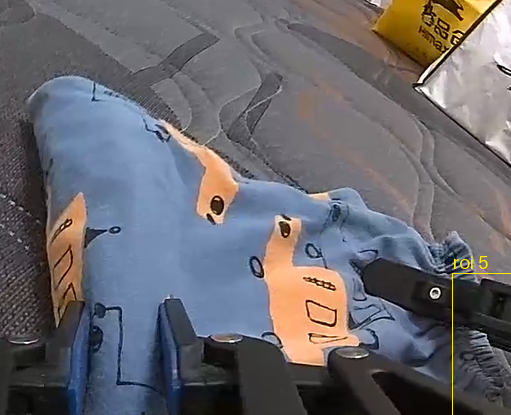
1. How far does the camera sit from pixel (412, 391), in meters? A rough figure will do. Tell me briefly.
The camera is separated from pixel (412, 391) by 0.09 m.
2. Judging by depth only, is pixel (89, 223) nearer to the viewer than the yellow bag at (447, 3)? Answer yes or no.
Yes.
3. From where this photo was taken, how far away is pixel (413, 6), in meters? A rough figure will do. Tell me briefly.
From the viewpoint of this photo, pixel (413, 6) is 1.05 m away.
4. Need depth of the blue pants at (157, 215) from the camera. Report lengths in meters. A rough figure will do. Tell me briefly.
The depth of the blue pants at (157, 215) is 0.19 m.
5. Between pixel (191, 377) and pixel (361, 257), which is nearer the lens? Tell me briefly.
Between pixel (191, 377) and pixel (361, 257), the nearer to the camera turns out to be pixel (191, 377).
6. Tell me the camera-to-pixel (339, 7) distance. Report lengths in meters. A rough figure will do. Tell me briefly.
The estimated depth of pixel (339, 7) from the camera is 1.26 m.
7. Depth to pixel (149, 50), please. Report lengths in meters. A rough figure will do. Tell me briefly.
The range from the camera to pixel (149, 50) is 0.48 m.
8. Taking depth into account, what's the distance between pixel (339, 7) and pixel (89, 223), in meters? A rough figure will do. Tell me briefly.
The vector from pixel (339, 7) to pixel (89, 223) has a length of 1.21 m.
